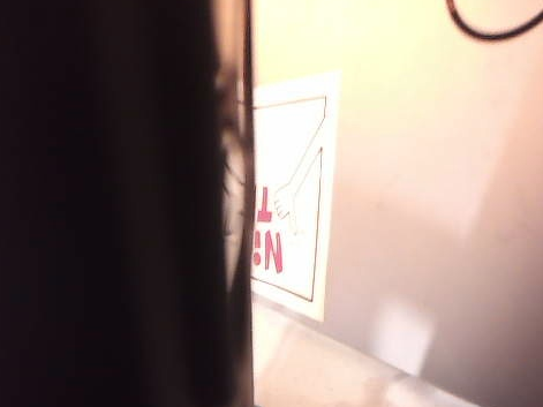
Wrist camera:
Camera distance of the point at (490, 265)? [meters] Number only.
0.135
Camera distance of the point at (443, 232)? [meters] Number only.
0.148
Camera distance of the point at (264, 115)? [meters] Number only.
0.234
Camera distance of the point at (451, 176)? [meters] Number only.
0.146
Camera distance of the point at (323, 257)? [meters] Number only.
0.195
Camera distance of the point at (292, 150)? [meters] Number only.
0.215
